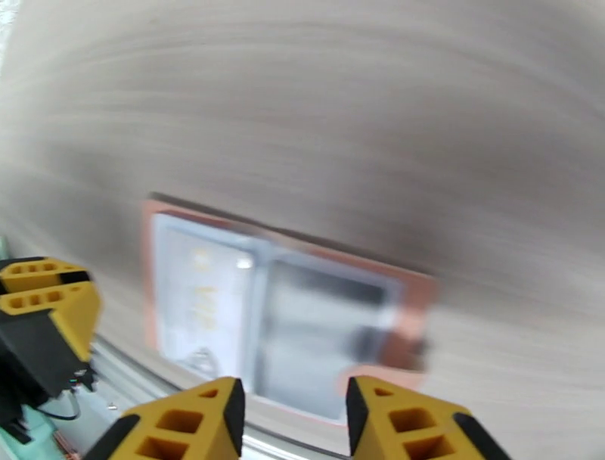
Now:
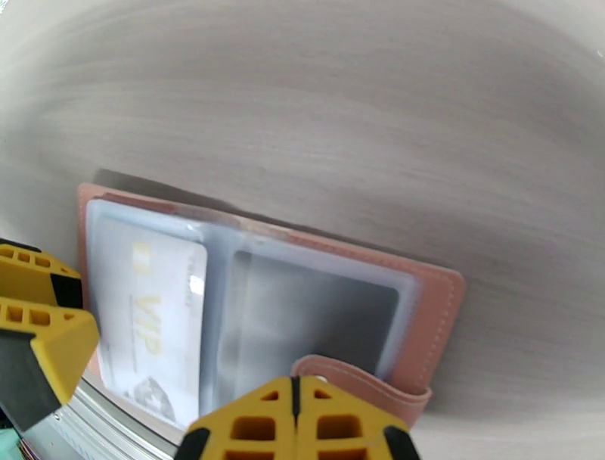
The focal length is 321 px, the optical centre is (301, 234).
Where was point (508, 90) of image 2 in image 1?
[515, 148]
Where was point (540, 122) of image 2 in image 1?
[537, 172]
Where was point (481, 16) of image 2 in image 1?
[501, 83]
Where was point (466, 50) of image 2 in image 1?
[487, 115]
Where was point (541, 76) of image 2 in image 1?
[543, 135]
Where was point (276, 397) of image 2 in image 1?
on the gripper
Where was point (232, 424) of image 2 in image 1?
on the gripper
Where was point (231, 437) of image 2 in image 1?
on the gripper
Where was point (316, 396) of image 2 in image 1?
on the gripper
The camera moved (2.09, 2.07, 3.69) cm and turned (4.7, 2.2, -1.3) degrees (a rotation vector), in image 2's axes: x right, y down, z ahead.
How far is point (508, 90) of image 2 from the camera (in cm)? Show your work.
In image 1: (515, 148)
Lens distortion: too large to triangulate
Estimated depth ≈ 7.6 cm
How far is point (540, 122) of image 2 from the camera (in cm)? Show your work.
In image 1: (537, 172)
Lens distortion: too large to triangulate
Estimated depth ≈ 7.4 cm
